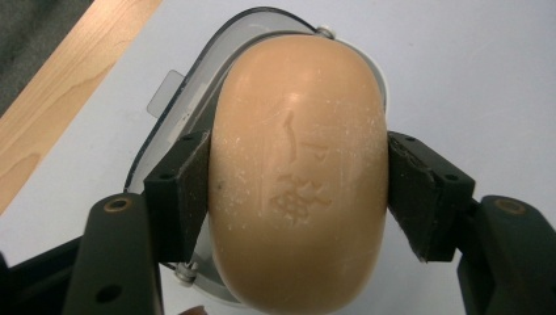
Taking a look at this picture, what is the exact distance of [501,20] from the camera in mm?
179

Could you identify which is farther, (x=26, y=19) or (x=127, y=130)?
(x=26, y=19)

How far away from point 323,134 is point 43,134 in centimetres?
21.8

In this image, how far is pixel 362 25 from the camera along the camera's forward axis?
0.601ft

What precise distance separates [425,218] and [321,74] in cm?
5.1

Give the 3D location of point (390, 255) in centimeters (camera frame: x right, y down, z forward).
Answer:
(6.5, 5.6, 16.4)

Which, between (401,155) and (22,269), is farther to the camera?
(401,155)

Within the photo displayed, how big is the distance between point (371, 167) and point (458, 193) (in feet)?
0.080

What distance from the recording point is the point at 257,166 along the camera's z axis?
0.082m

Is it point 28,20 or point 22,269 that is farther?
point 28,20

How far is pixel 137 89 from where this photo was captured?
0.185 metres

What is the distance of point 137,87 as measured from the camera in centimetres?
18.5

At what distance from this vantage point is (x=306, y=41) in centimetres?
9.6

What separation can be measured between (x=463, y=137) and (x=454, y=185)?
0.122m

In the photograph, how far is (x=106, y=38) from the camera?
0.209m

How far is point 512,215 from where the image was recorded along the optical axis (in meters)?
0.066

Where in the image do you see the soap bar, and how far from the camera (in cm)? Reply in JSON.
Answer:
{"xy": [298, 171], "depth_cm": 8.0}

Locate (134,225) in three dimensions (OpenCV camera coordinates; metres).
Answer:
(-0.033, 0.015, 0.065)
